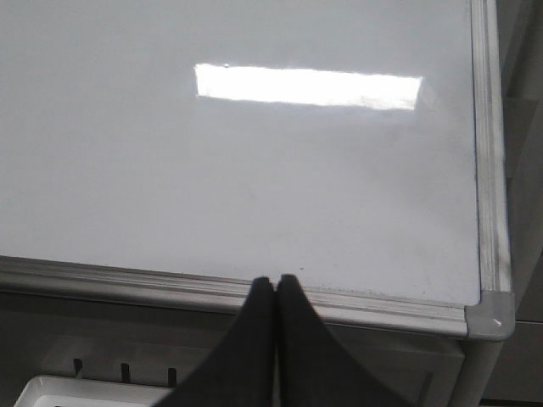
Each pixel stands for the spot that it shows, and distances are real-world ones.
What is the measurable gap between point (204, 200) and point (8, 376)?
0.862 ft

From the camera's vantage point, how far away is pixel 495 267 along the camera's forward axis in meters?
0.269

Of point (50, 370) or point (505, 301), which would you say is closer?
point (505, 301)

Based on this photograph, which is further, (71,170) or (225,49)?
(225,49)

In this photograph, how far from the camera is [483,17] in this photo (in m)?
0.326

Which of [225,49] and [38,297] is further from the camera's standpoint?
[225,49]

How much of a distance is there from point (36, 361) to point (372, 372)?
28.2 cm

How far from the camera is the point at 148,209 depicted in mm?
282

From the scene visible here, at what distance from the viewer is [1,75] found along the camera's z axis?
1.000 feet

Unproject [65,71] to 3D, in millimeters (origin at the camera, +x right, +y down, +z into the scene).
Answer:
(-153, -90, 307)

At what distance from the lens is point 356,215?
0.284 metres

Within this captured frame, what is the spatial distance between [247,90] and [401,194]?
13.4 cm

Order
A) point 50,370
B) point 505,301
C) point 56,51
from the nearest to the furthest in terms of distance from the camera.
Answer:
1. point 505,301
2. point 56,51
3. point 50,370

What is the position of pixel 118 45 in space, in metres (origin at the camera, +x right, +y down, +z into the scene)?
(-0.117, -0.112, 0.313)

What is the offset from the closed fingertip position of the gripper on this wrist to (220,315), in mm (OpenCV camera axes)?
(-38, 51, 166)

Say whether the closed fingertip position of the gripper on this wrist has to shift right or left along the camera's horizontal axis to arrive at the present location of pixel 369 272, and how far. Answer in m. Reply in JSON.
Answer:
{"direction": "right", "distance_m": 0.062}

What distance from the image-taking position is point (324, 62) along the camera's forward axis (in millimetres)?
314

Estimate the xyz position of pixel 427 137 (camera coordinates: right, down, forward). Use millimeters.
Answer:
(109, -41, 300)

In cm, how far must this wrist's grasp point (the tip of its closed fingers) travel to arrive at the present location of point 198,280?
16.2

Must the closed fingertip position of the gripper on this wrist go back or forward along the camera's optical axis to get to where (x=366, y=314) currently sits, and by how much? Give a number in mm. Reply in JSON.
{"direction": "forward", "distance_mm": 146}

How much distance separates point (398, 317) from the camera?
0.859 feet

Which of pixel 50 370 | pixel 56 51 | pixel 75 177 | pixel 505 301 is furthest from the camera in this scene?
pixel 50 370

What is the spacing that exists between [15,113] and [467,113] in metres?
0.324

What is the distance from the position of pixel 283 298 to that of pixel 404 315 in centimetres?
18.9

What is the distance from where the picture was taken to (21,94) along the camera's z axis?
11.87 inches

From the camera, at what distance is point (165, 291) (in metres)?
0.265

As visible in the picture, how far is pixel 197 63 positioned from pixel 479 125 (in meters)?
0.211
